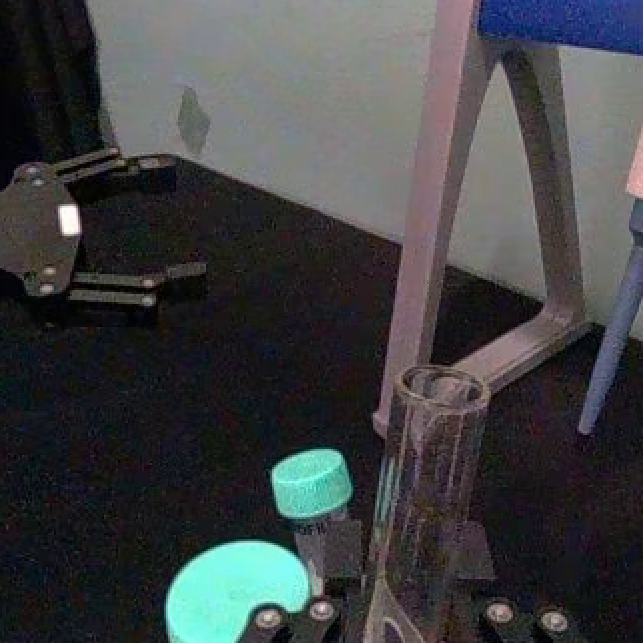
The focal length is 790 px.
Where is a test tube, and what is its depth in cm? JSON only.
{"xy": [416, 514], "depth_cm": 13.5}
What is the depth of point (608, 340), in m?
0.296
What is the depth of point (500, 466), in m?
0.395
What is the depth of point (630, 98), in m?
0.437
